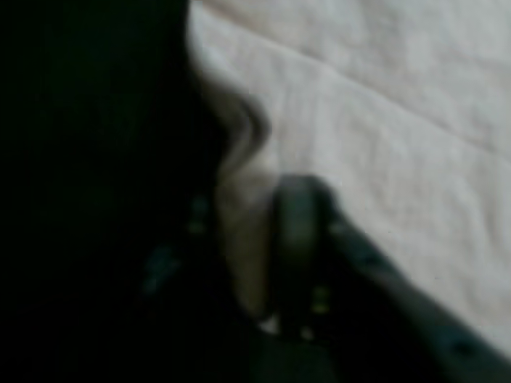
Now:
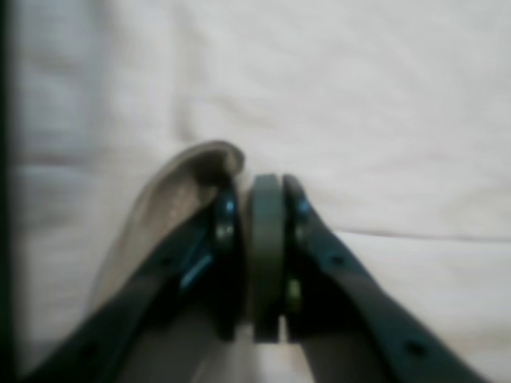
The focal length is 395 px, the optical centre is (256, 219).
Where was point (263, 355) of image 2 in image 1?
out of view
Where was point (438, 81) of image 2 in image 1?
out of view
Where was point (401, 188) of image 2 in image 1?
out of view
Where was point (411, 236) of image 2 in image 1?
out of view
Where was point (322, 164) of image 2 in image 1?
out of view
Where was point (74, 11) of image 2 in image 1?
out of view
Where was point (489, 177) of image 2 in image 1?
out of view
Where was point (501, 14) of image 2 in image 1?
out of view
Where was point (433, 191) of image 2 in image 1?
out of view
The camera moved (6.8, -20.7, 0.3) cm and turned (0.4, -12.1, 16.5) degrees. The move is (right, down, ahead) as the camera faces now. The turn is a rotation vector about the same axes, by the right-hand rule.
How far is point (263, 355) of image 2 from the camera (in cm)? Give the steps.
Same point in image 1: out of view, so can't triangulate
Depth ≈ 13.6 cm
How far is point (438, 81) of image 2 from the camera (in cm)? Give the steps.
Same point in image 1: out of view, so can't triangulate
Depth ≈ 16.9 cm
